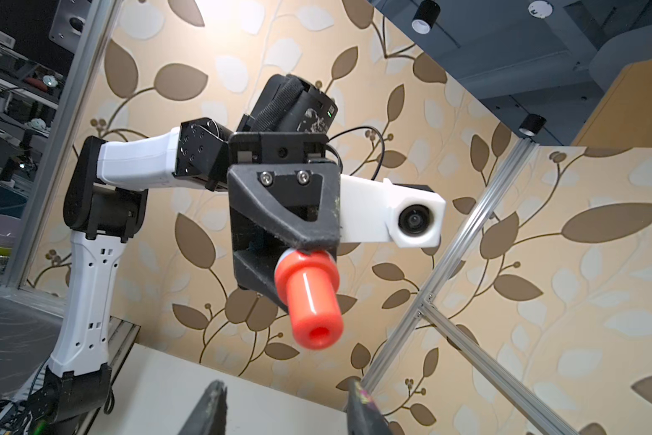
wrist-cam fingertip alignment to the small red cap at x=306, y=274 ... right by 0.007m, up by 0.030m
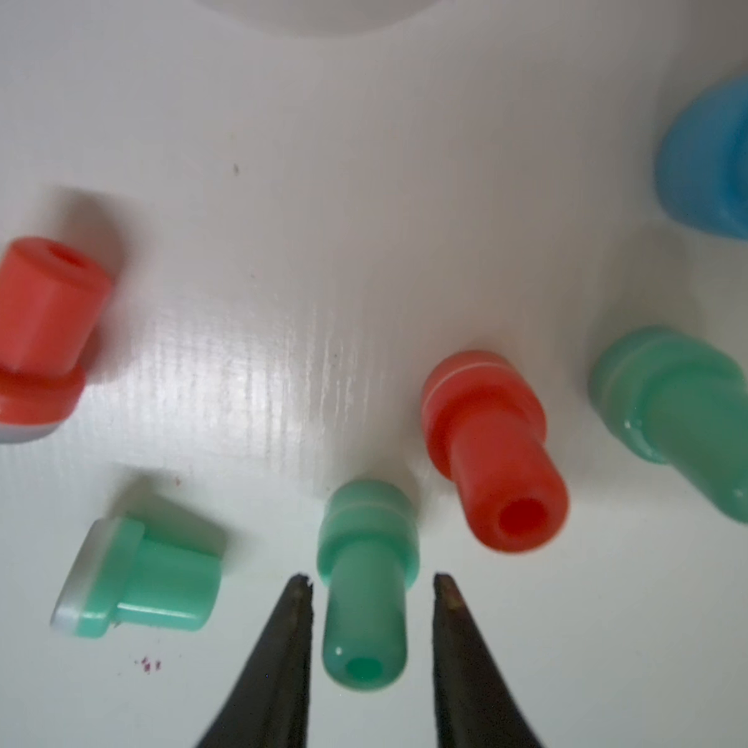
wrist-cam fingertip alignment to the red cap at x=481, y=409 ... right by 0.021m, up by 0.043m
